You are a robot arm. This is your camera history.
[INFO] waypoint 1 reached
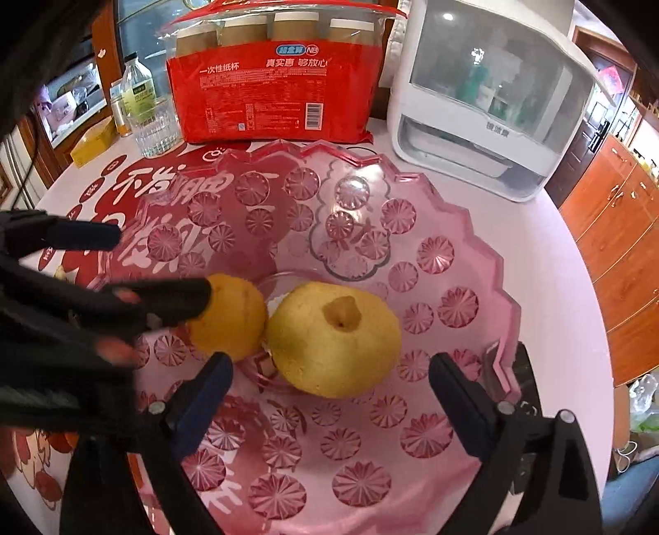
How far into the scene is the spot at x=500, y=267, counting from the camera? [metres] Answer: Seen from the camera, the spot at x=500, y=267 lies at a depth of 0.14 meters.
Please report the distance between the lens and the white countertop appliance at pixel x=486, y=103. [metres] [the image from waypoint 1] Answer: The range from the camera to the white countertop appliance at pixel x=486, y=103 is 0.20 meters.
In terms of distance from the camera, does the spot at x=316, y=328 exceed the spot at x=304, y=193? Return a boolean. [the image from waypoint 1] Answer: False
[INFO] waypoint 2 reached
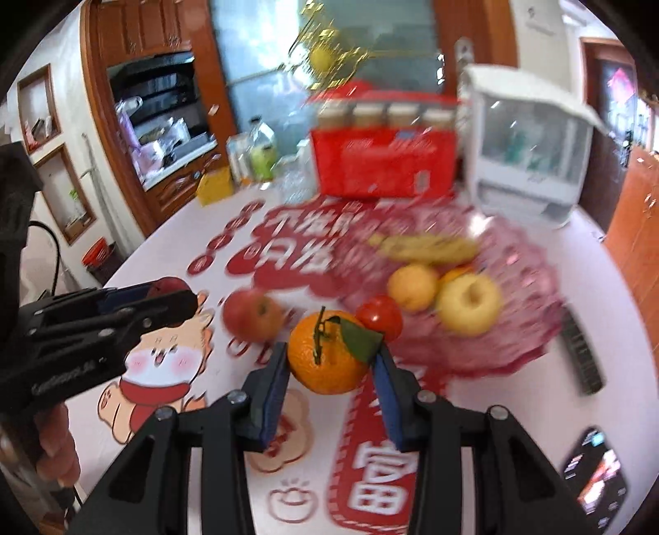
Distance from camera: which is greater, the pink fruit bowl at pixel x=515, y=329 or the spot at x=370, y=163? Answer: Ranking the pink fruit bowl at pixel x=515, y=329 and the spot at x=370, y=163 by depth, the farther comes out as the spot at x=370, y=163.
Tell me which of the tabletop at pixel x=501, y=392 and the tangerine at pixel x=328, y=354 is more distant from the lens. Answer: Of the tabletop at pixel x=501, y=392 and the tangerine at pixel x=328, y=354, the more distant from the viewpoint is the tabletop.
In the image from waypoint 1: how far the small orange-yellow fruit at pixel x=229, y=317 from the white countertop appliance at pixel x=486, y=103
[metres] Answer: Going straight from the small orange-yellow fruit at pixel x=229, y=317 to the white countertop appliance at pixel x=486, y=103 covers 0.34 meters.
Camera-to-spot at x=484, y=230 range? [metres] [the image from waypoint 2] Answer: The distance between the lens and the spot at x=484, y=230 is 0.31 meters.
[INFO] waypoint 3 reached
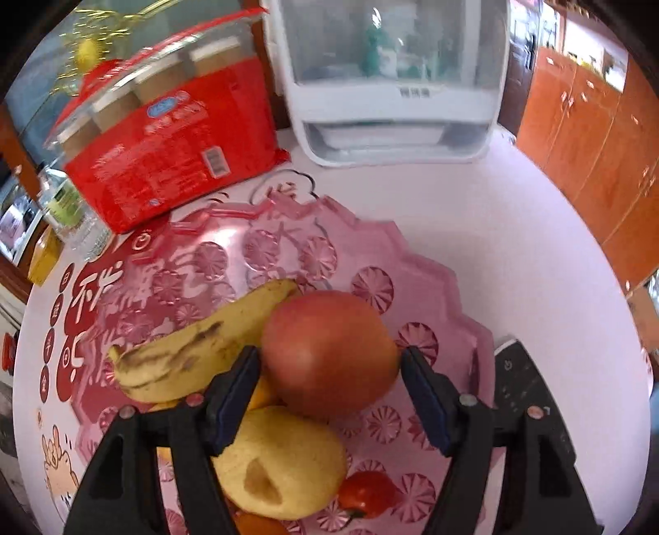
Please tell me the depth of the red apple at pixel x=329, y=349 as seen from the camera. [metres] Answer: The distance from the camera to the red apple at pixel x=329, y=349 is 0.10 meters.
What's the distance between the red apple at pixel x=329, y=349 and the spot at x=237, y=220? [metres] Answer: The distance separating the red apple at pixel x=329, y=349 and the spot at x=237, y=220 is roughly 0.12 meters.
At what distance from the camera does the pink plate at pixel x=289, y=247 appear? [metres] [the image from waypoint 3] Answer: The distance between the lens and the pink plate at pixel x=289, y=247 is 0.17 meters.
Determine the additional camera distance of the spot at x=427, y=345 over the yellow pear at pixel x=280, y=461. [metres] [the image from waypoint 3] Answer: Measured from the camera, the spot at x=427, y=345 sits behind the yellow pear at pixel x=280, y=461 by 0.04 meters.
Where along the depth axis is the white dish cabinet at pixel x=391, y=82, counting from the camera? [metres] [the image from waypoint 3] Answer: The z-distance from the camera to the white dish cabinet at pixel x=391, y=82 is 0.18 meters.
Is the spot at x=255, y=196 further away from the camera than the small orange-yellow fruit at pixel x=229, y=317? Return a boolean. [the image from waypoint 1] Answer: True
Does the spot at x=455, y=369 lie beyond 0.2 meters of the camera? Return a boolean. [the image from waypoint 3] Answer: False
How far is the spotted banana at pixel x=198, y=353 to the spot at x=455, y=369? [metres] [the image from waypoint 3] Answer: A string stretched from the spotted banana at pixel x=198, y=353 to the spot at x=455, y=369 would measure 0.13 meters.
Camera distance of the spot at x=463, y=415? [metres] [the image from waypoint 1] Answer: The depth of the spot at x=463, y=415 is 0.07 meters.
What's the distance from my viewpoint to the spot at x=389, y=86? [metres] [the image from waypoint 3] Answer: The depth of the spot at x=389, y=86 is 0.18 meters.
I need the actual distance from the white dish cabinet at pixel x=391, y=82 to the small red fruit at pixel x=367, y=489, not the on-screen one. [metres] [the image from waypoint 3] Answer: Measured point to point, the white dish cabinet at pixel x=391, y=82 and the small red fruit at pixel x=367, y=489 are 0.30 meters apart.
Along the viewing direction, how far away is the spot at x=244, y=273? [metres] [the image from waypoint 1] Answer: The distance between the lens and the spot at x=244, y=273 is 0.20 meters.
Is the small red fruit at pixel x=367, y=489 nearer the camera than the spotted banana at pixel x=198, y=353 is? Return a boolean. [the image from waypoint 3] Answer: True
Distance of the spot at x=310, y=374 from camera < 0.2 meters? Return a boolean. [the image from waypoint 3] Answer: True
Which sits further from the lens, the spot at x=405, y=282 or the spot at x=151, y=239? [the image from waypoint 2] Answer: Between the spot at x=151, y=239 and the spot at x=405, y=282, the more distant from the lens is the spot at x=151, y=239.
